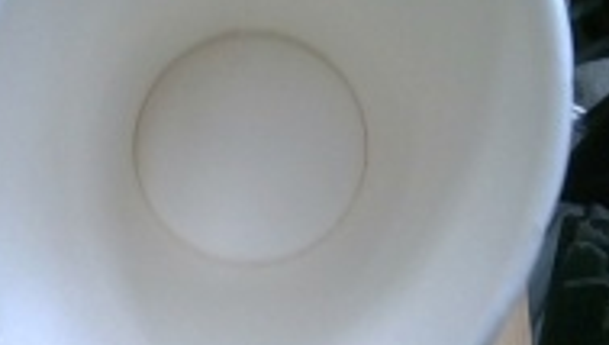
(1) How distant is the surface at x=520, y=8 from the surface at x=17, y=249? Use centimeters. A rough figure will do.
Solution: 6 cm.
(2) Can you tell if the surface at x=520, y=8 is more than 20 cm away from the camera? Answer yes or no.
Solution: No.
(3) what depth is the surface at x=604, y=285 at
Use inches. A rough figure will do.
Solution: 3 in.
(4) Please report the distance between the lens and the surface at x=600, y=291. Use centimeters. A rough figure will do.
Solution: 9 cm.
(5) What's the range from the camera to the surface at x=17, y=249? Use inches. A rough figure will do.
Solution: 3 in.
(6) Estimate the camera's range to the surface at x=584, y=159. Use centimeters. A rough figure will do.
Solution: 38 cm.
